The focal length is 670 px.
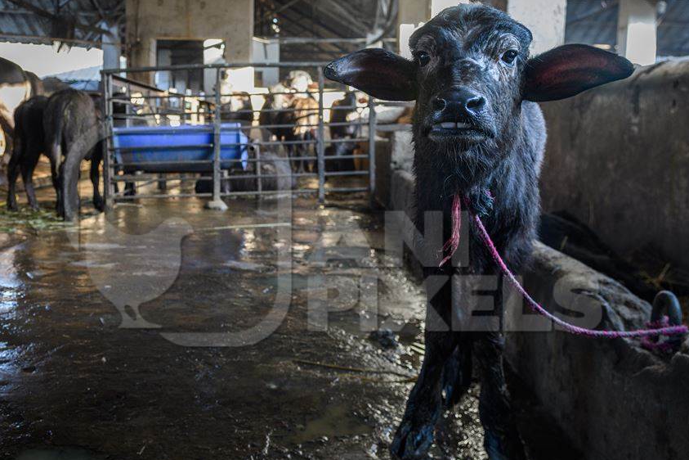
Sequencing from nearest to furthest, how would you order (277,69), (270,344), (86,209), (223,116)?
(270,344) < (86,209) < (223,116) < (277,69)

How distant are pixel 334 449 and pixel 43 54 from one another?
25692 mm

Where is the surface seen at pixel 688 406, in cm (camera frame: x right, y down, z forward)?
(95, 49, 189)

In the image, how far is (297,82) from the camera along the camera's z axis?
1796cm

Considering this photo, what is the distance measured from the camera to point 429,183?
106 inches

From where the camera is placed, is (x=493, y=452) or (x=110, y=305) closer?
(x=493, y=452)

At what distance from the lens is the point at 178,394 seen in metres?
3.10

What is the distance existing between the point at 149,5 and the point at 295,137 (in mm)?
6058

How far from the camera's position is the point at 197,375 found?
333 centimetres

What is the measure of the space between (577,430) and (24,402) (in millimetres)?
2335

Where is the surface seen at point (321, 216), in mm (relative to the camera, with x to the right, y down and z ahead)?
(-300, -176, 8744)

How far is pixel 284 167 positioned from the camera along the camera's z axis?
1089 cm

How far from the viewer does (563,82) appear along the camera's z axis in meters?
2.69

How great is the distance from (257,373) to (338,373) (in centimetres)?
41

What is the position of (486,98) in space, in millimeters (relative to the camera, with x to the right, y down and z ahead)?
(492, -455, 2342)

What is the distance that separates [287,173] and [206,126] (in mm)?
1760

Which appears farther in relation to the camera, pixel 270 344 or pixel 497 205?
pixel 270 344

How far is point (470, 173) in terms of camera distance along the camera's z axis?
2459mm

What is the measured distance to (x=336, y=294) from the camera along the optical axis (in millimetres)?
4921

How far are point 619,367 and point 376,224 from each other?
19.3 ft

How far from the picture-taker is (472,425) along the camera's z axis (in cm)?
294

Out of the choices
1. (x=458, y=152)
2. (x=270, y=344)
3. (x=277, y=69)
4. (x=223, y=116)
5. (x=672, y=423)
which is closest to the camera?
(x=672, y=423)

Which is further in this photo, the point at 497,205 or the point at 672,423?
the point at 497,205
